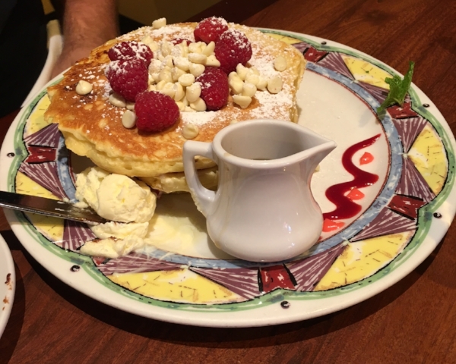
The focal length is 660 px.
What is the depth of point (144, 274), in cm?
36.5
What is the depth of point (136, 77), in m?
0.406
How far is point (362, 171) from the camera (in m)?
0.440
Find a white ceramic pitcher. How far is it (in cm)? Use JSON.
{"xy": [261, 189], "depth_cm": 34.8}
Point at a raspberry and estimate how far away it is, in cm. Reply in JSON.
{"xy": [155, 111], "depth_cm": 38.6}
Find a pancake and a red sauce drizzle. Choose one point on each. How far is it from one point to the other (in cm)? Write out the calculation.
Pancake: pixel (163, 145), depth ≈ 39.5 cm
Red sauce drizzle: pixel (350, 185), depth ≈ 43.2 cm
Difference in the image plane ≈ 12.1 cm
Depth difference = 43.2 − 39.5 = 3.7 cm
Total distance = √(difference in the image plane² + depth difference²) = √(12.1² + 3.7²) = 12.7 cm
